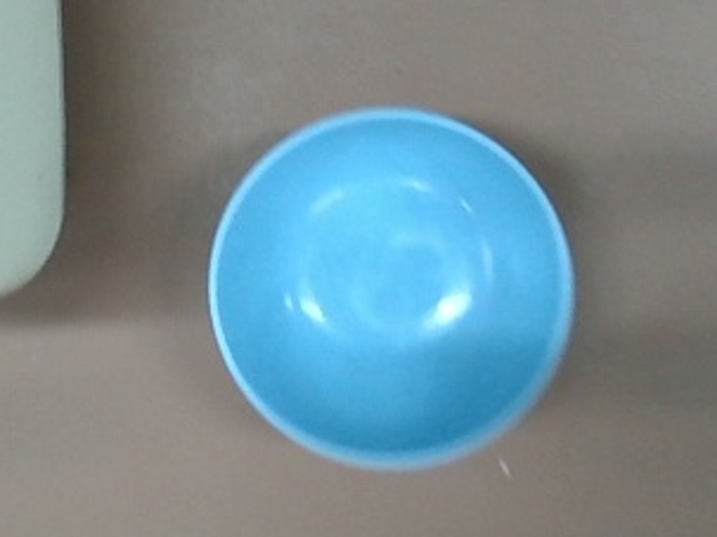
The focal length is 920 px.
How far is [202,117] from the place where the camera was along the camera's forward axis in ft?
1.263

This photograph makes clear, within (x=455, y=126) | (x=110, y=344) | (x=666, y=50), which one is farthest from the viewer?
(x=110, y=344)

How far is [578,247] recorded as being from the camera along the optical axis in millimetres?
388

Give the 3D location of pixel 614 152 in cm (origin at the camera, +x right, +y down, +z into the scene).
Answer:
(10.5, -4.8, 38.1)

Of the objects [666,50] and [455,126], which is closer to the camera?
[455,126]

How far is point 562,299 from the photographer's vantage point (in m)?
0.353

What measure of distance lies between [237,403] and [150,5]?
0.174 metres

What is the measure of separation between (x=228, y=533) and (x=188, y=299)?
0.107 metres

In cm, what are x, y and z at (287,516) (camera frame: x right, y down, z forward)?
(-3.2, 11.1, 40.8)

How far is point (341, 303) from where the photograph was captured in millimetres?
384

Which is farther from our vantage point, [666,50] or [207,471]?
[207,471]

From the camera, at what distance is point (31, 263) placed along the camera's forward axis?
35.3 cm

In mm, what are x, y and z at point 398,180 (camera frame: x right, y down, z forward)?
(16, -35, 368)

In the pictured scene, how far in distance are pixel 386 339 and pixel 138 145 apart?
134mm

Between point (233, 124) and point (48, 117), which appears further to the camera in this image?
point (233, 124)

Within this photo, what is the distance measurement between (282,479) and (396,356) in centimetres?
7.8

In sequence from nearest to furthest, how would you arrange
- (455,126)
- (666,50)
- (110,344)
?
1. (455,126)
2. (666,50)
3. (110,344)

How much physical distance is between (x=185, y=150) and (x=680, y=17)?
0.688ft

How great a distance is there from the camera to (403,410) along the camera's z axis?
0.378 metres

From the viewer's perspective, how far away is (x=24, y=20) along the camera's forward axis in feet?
1.050

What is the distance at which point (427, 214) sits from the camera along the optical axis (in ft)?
1.223

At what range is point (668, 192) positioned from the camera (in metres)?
0.383

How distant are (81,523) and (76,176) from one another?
0.157 m
